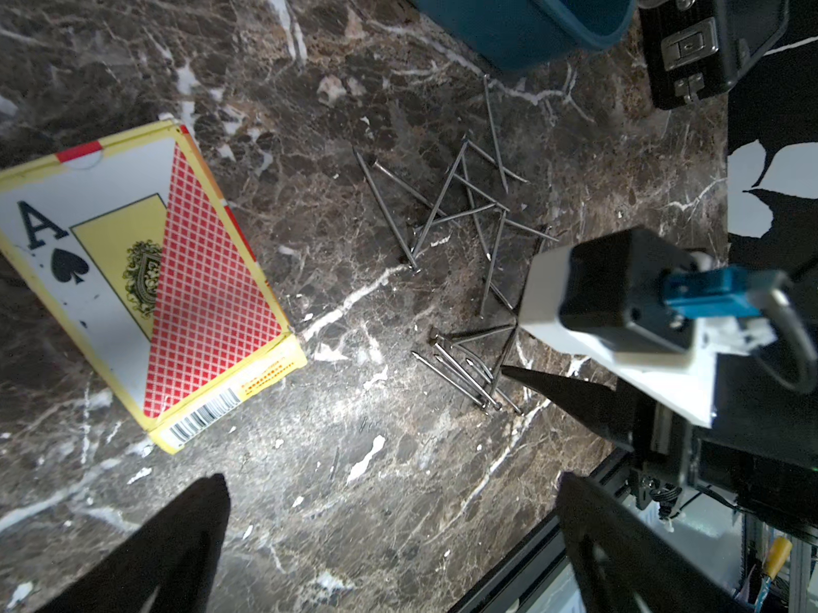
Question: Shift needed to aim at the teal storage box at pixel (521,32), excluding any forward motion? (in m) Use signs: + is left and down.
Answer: [-0.072, -0.126]

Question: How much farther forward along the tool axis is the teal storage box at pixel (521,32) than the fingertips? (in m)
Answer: 0.177

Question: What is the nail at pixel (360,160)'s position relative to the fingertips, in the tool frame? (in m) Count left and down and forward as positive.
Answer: [0.019, -0.066, 0.138]

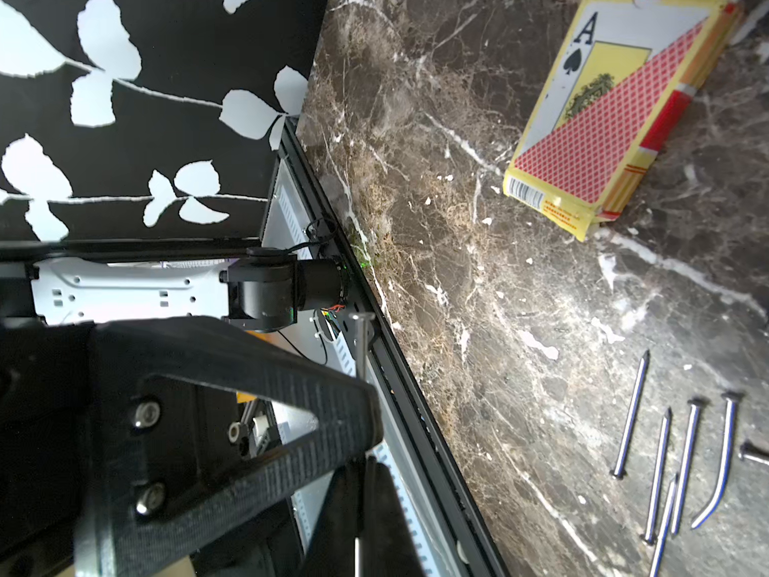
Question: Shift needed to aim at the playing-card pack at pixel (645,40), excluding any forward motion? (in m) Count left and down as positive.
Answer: [-0.137, -0.112]

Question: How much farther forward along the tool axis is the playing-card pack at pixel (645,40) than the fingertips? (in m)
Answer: 0.133

